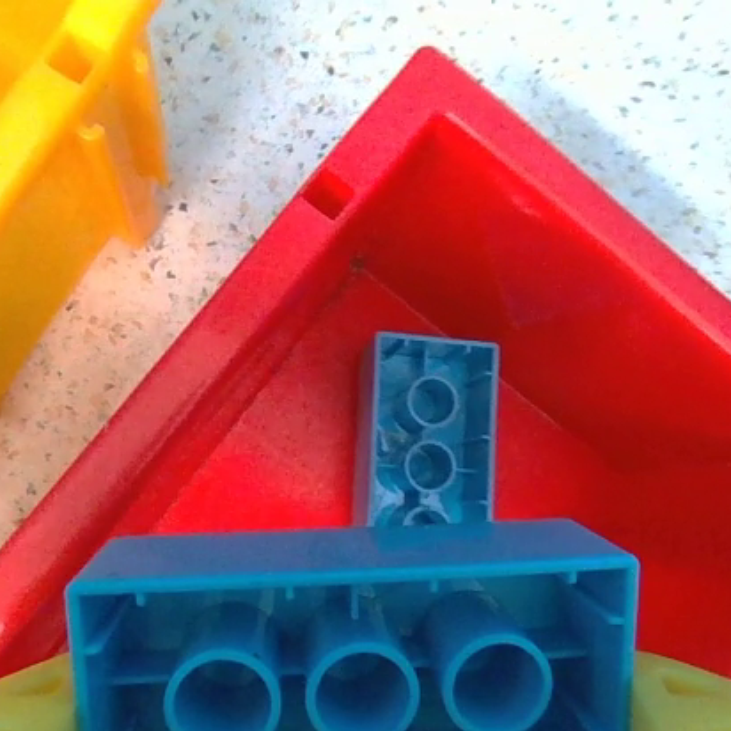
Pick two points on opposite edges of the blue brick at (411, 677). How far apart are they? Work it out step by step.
Real span ≈ 6.0 cm
Edge pixels: (78, 695), (630, 666)
Span in the image = √((630 - 78)² + (695 - 666)²) = 553 px
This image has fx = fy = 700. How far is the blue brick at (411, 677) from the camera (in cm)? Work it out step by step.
Distance = focal length × real span / span in the image = 700 × 6.0 / 553 = 7.6 cm
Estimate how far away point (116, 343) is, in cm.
18.3
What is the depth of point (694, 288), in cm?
12.8
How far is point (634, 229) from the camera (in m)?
0.126
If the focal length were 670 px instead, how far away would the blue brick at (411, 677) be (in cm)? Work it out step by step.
Distance = focal length × real span / span in the image = 670 × 6.0 / 553 = 7.3 cm
